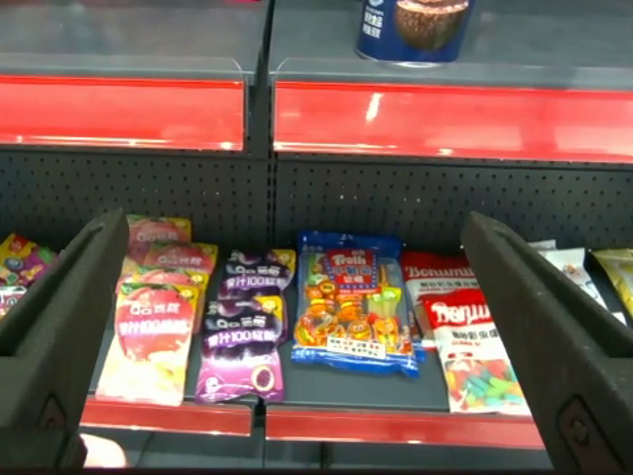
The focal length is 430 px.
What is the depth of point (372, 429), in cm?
54.0
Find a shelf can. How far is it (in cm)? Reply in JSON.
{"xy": [412, 32], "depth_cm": 24.8}
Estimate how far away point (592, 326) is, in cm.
8.7
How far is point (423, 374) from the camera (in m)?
0.56
